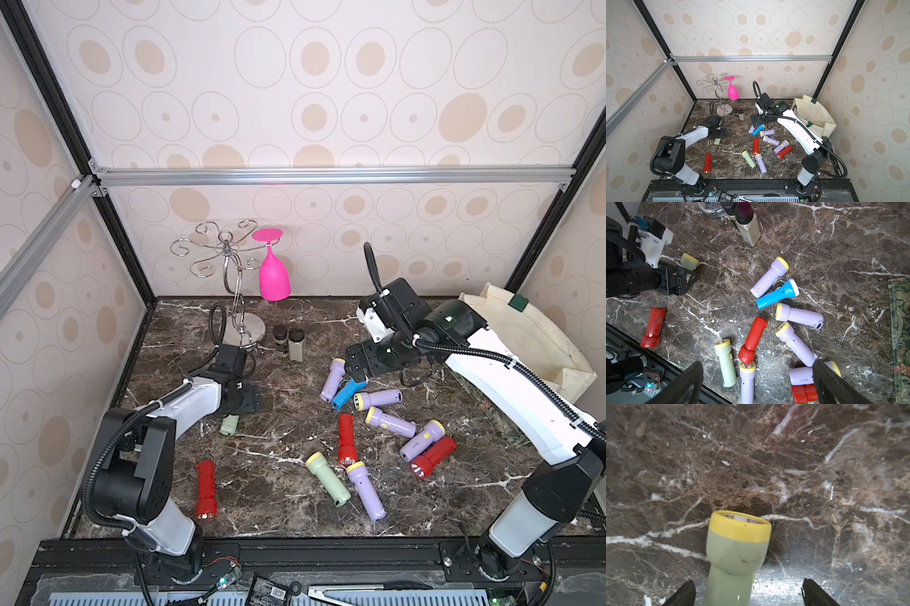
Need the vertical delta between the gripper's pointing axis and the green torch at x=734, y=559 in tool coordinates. Up by 3.0 cm.
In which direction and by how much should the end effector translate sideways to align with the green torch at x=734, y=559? Left by 0.9 cm.
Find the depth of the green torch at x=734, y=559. 7.9 cm.
